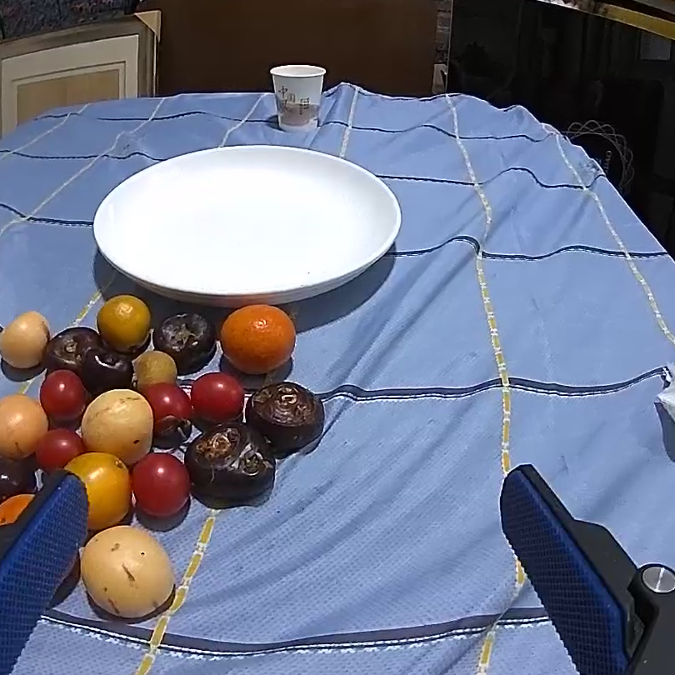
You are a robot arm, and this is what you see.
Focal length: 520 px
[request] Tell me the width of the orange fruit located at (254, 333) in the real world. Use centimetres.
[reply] 4.4 centimetres
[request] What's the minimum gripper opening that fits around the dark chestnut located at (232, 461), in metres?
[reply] 0.045 metres
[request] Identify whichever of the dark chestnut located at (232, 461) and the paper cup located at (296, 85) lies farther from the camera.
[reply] The paper cup
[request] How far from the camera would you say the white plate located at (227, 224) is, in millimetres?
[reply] 453 millimetres
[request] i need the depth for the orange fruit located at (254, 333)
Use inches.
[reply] 11.9 inches
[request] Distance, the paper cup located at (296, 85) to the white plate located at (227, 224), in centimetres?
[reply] 28.4 centimetres
